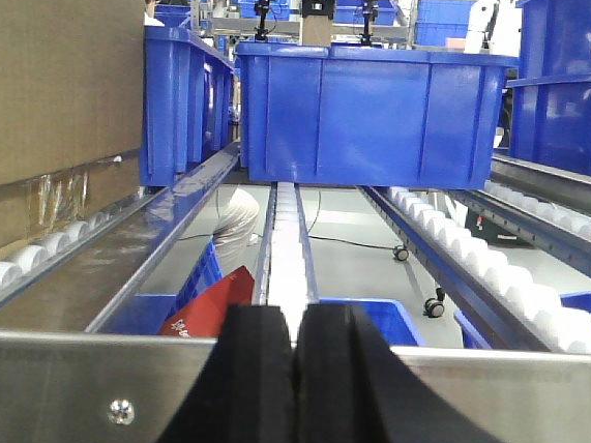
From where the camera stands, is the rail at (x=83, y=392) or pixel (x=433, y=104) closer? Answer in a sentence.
I'd say the rail at (x=83, y=392).
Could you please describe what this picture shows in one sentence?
The picture looks through a metal flow rack with white roller tracks, with blue bins on and around it, a brown cardboard-coloured surface on the left and a red object lower down behind the rails.
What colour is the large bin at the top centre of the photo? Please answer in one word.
Blue
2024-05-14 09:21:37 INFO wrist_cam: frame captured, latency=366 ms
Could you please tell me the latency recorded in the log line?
The recorded latency is 366 ms.
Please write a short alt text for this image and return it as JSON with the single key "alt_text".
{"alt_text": "Metal rack with white roller tracks and blue plastic bins, seen from a gripper camera"}
